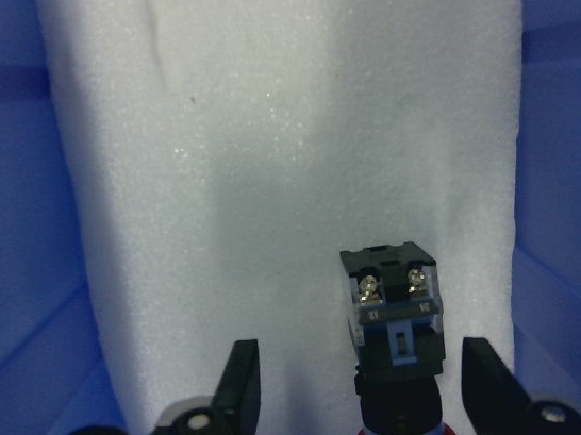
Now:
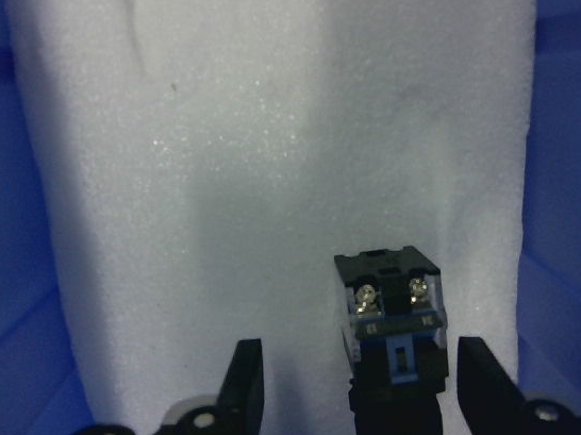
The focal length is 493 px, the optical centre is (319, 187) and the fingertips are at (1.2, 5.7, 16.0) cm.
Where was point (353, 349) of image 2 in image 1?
[357, 335]
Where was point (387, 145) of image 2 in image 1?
[387, 149]
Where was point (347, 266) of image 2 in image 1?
[351, 259]
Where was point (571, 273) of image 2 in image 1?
[564, 267]
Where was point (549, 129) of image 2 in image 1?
[539, 132]
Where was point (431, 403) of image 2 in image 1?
[430, 385]
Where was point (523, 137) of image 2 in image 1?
[513, 140]
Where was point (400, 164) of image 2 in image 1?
[399, 166]
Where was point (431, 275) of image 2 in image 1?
[428, 267]
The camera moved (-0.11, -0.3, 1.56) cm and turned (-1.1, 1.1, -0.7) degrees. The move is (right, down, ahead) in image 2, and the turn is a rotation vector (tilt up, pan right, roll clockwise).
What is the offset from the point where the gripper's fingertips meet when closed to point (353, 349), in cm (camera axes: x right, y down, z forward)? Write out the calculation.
In image 1: (357, 335)
Lens distortion: small
Without the rotation = (357, 335) rotated by (1.1, -1.1, 0.7) degrees = (346, 325)
Parallax in y = 325 − 349 = -24 px
Pixels from centre = 325 − 187 = 138 px
Depth = (focal length × move down − pixels from centre × move ahead) ÷ parallax = (493 × (-0.3) − 138 × 1.56) ÷ (-24) = (-147.9 − 215.28) ÷ (-24) = -363.18 ÷ (-24) = 15.1 cm
Right of the camera = (x − centre x) × depth ÷ focal length = (353 − 319) × 15.1 ÷ 493 = 1.0 cm
Down from the camera = (y − centre y) × depth ÷ focal length = (349 − 187) × 15.1 ÷ 493 = 5.0 cm
From the fingertips = (right, down, depth) − fingertips = (1.0, 5.0, 15.1) − (1.2, 5.7, 16.0) = (-0.2, -0.7, -0.9) cm
Between the fingers? yes
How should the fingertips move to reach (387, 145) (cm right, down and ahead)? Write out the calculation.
In image 1: (387, 149)
Lens distortion: small
Without the rotation = (387, 149) rotated by (1.1, -1.1, 0.7) degrees = (378, 140)
Parallax in x = 378 − 387 = -9 px, too small to triangulate
Depth by eye ≈ 17.1 cm
Right of the camera = (x − centre x) × depth ÷ focal length = (387 − 319) × 17.1 ÷ 493 = 2.4 cm
Down from the camera = (y − centre y) × depth ÷ focal length = (145 − 187) × 17.1 ÷ 493 = -1.5 cm
From the fingertips = (right, down, depth) − fingertips = (2.4, -1.5, 17.1) − (1.2, 5.7, 16.0) = (1.2, -7.2, 1.1) cm
Between the fingers? no
